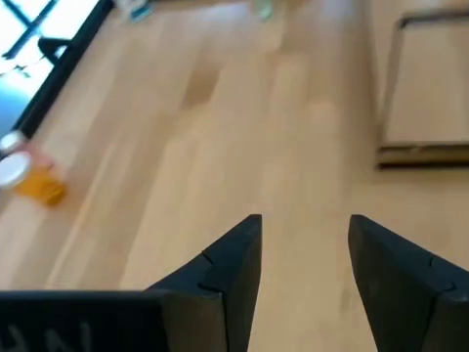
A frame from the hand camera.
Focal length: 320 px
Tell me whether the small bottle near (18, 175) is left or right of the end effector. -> left
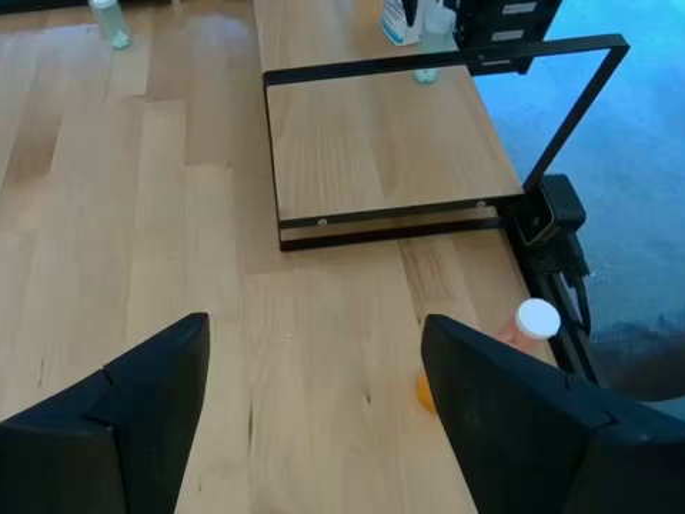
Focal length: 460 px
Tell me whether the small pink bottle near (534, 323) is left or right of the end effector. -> right
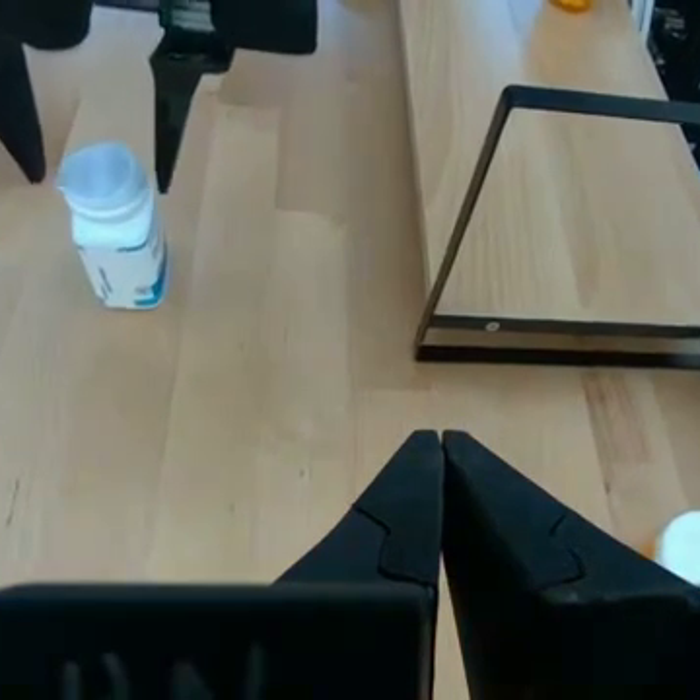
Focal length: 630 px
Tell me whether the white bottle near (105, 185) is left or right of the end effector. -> left
